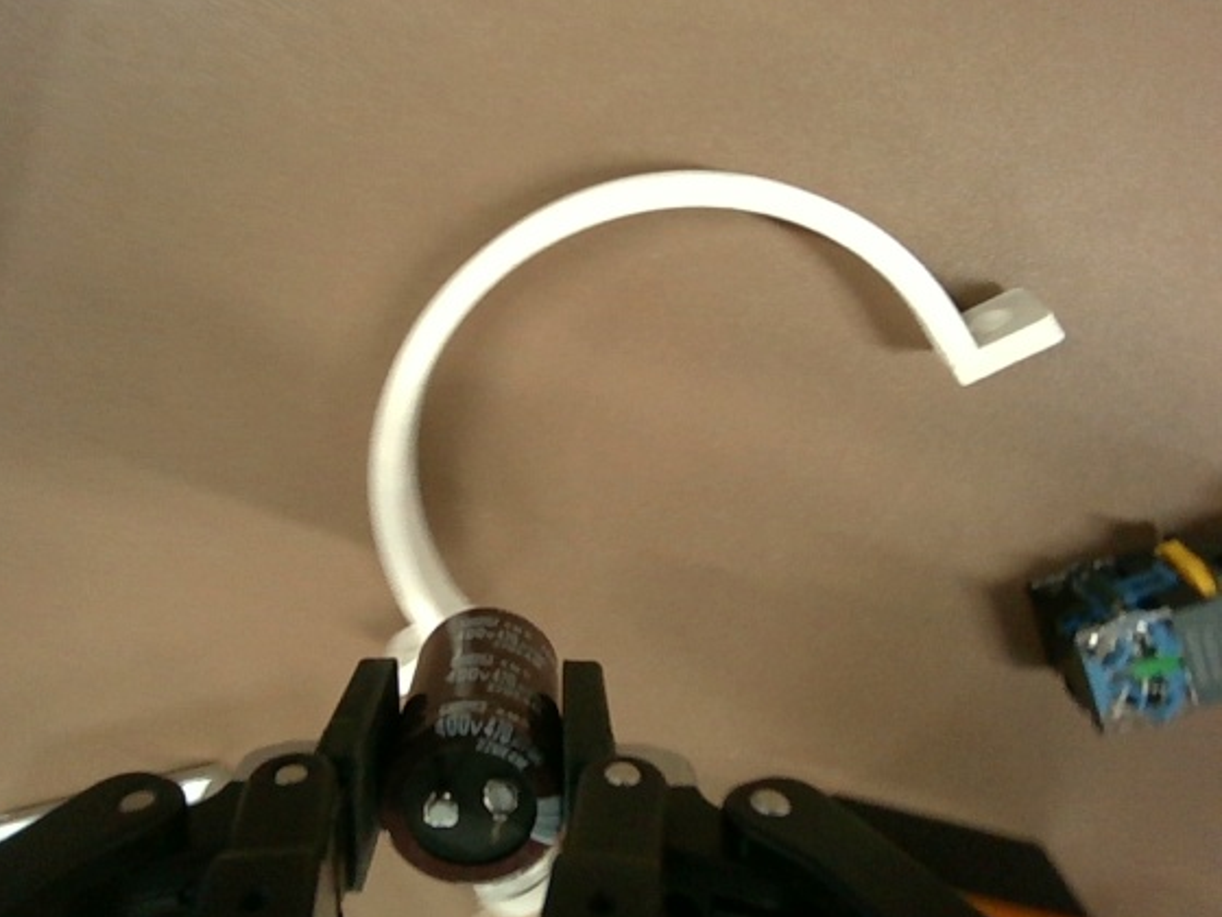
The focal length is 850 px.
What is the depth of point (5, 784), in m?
0.291
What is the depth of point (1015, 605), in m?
0.245
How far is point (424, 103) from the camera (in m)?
0.210
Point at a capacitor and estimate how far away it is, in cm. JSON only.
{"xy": [481, 728], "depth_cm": 13.4}
